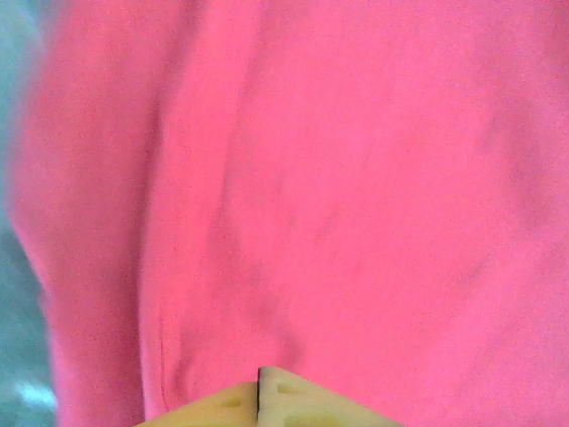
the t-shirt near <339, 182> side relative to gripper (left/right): right
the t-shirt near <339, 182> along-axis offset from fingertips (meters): 0.122
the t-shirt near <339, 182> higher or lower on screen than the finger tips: higher
